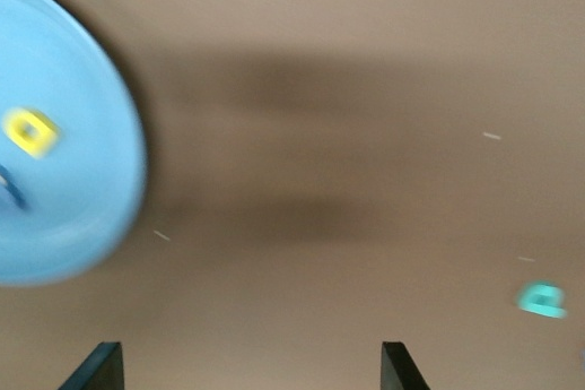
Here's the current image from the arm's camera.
Before grasping the blue plate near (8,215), what lateral and vertical alignment move is needed (cm)? Answer in JSON. Count right and up as positive.

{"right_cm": -17.5, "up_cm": 3.1}

How far in the gripper's pointing direction does the blue plate lie beyond the fingertips (cm)? Answer in JSON.

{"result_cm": 13.3}

